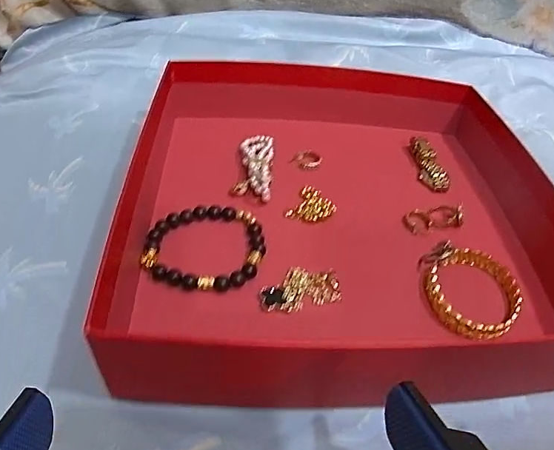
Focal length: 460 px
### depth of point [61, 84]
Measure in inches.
14 in

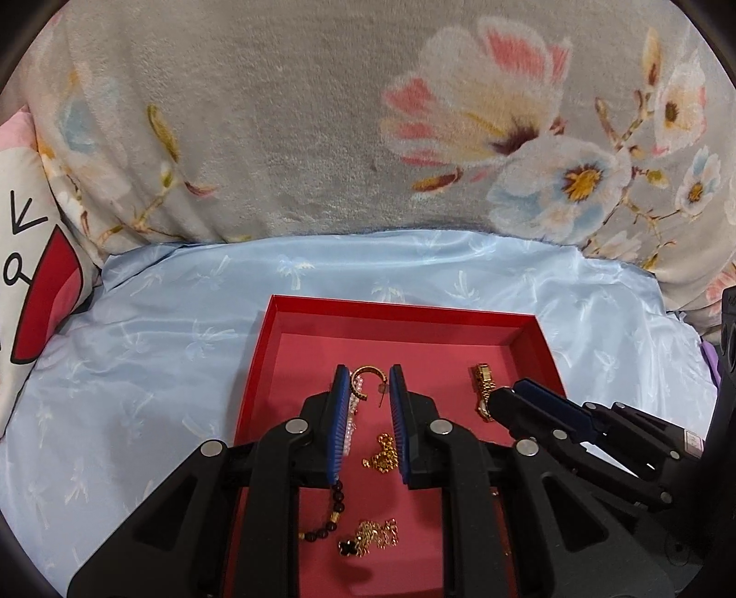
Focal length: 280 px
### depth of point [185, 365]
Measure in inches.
8 in

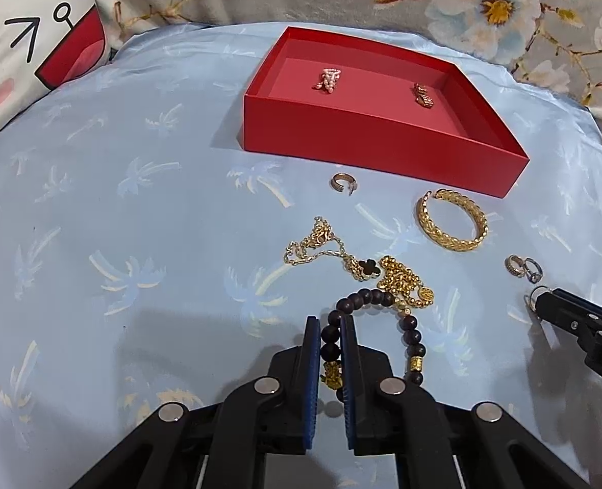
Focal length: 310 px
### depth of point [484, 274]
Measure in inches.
7 in

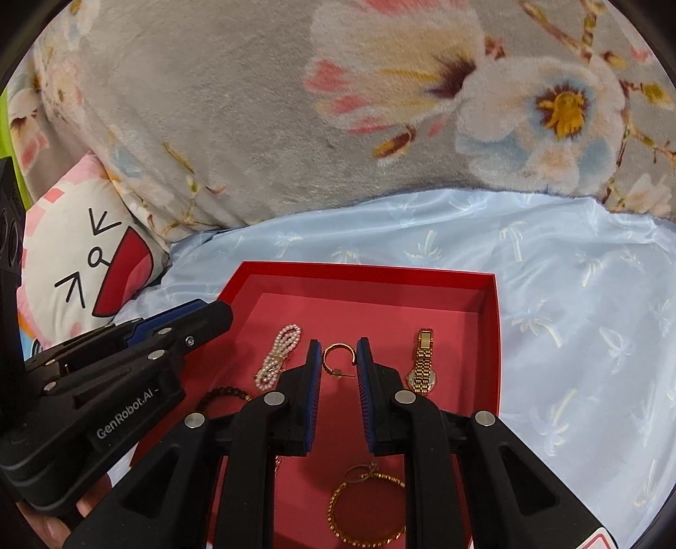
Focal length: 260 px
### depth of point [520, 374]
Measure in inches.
6 in

